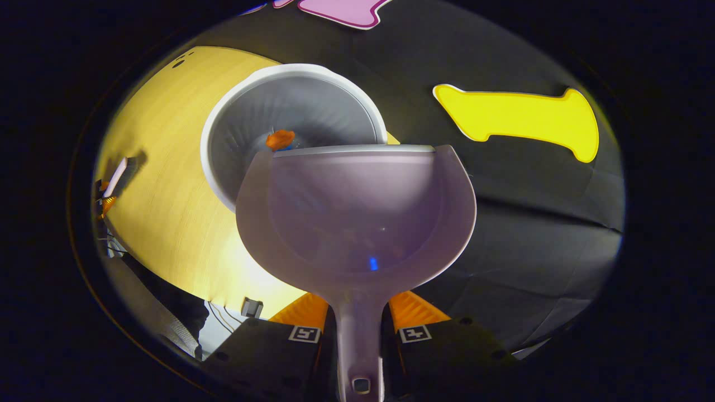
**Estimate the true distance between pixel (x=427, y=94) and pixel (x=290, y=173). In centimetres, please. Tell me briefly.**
Pixel (x=427, y=94) and pixel (x=290, y=173) sit about 28.4 cm from each other.

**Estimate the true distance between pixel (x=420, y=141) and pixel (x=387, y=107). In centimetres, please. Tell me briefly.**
Pixel (x=420, y=141) and pixel (x=387, y=107) sit about 13.3 cm from each other.

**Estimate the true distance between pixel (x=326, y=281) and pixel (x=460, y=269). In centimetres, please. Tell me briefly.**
Pixel (x=326, y=281) and pixel (x=460, y=269) sit about 56.4 cm from each other.

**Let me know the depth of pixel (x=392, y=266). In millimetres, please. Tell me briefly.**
Along the camera's viewing axis, pixel (x=392, y=266) is 151 mm out.

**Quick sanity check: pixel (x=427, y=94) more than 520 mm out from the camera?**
no

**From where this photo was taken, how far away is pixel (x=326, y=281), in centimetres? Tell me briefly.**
In camera coordinates, pixel (x=326, y=281) has a depth of 13.0 cm.

